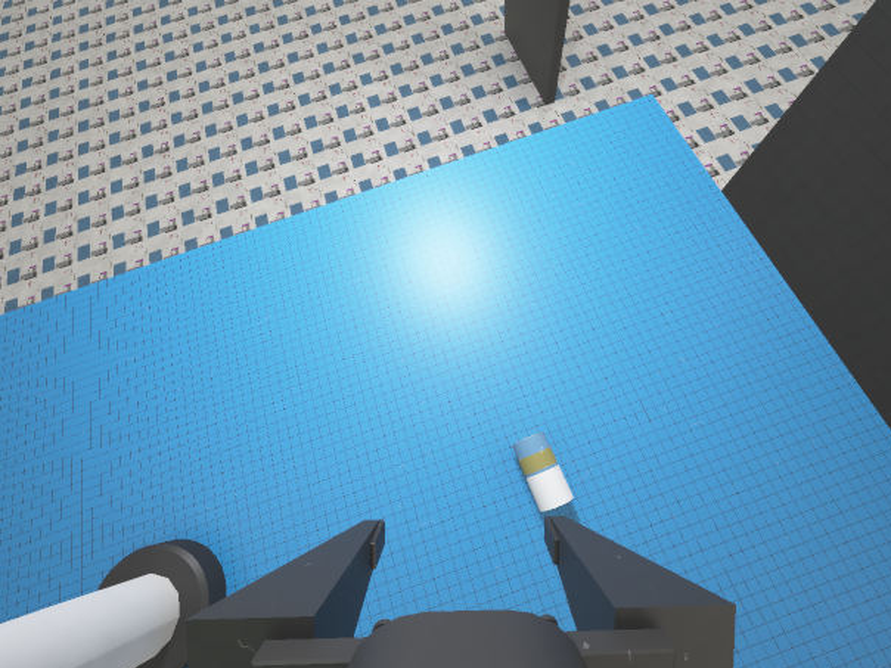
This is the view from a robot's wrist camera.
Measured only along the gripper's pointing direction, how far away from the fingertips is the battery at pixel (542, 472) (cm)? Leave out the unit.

10.3

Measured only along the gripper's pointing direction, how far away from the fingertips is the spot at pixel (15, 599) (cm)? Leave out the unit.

13.3

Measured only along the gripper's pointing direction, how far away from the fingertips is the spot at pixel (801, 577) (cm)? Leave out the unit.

8.7

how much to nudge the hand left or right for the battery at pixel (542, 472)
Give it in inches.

right 2.1

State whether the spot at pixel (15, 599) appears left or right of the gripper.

left

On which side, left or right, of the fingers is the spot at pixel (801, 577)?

right

